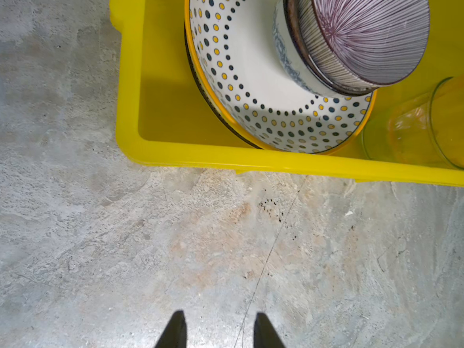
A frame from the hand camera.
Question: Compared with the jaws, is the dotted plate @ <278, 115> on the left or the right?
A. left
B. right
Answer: B.

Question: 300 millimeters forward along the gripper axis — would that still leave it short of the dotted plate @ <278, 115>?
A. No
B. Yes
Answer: A.

